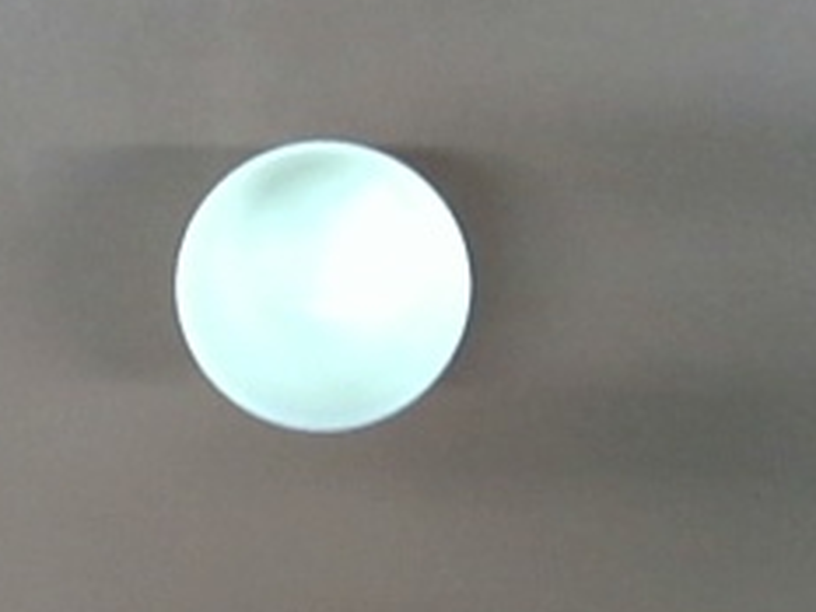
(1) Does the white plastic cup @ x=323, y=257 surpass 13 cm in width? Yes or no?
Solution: no
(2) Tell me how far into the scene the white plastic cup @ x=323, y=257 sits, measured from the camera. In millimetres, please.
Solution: 432 mm
